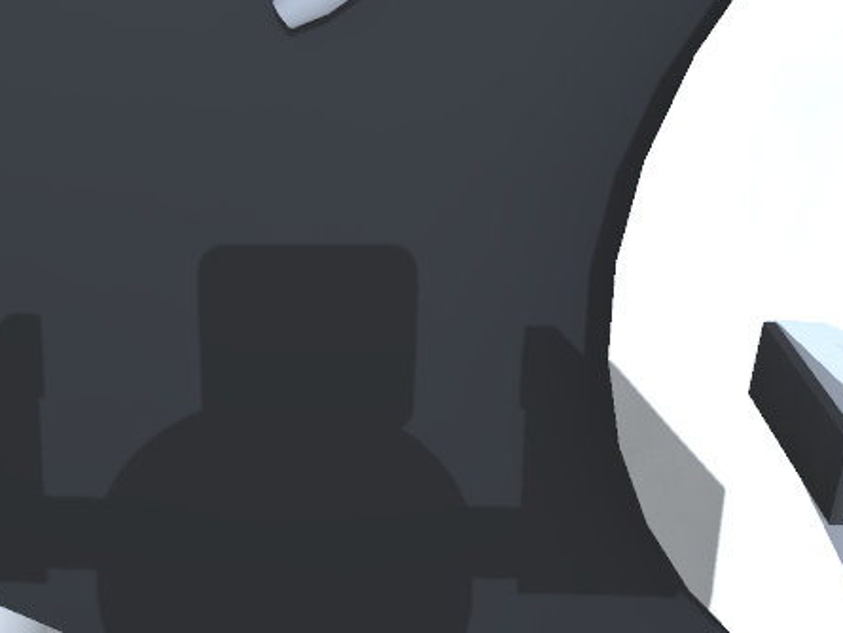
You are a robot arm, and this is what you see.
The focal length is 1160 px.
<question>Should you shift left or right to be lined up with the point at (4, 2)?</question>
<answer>Left.</answer>
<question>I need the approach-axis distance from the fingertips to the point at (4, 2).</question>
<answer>~12.0 centimetres.</answer>
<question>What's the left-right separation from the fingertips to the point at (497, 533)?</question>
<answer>4.9 centimetres to the right.</answer>
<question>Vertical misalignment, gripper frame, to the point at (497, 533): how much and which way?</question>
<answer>12.4 centimetres down.</answer>
